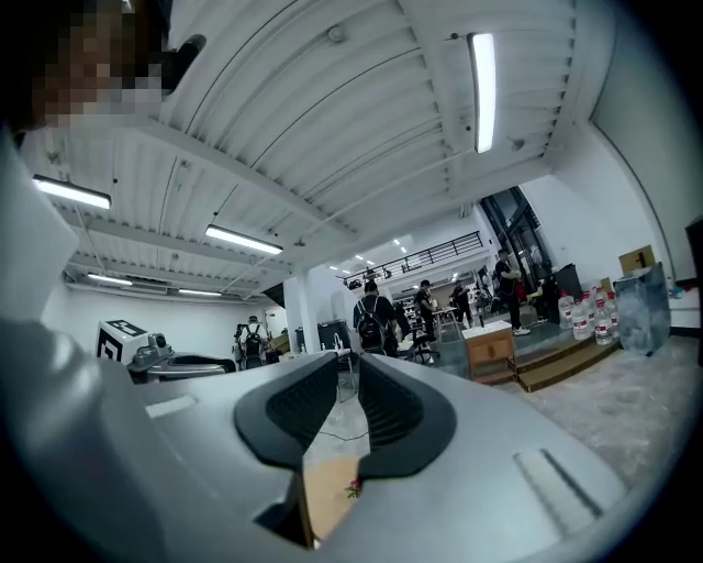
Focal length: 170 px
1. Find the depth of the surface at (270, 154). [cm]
~134.3 cm
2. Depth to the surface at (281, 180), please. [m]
~1.705 m
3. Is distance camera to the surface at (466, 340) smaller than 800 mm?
no
